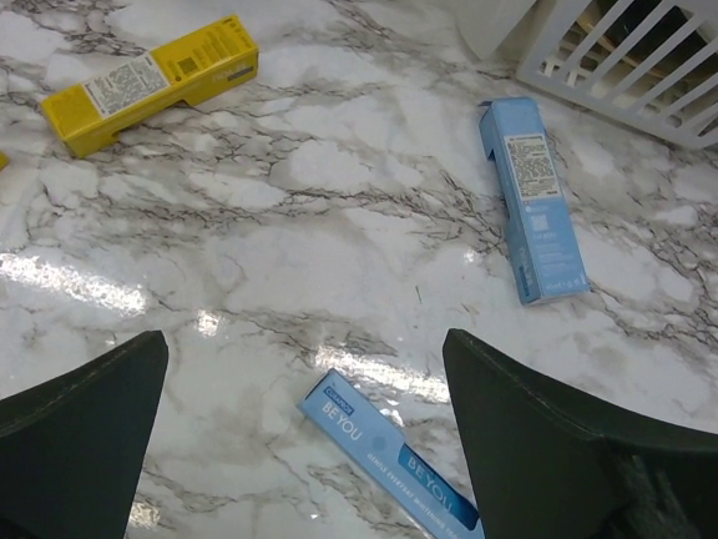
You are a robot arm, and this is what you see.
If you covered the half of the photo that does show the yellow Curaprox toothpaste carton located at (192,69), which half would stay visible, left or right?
right

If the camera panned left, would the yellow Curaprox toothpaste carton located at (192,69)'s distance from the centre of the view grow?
no

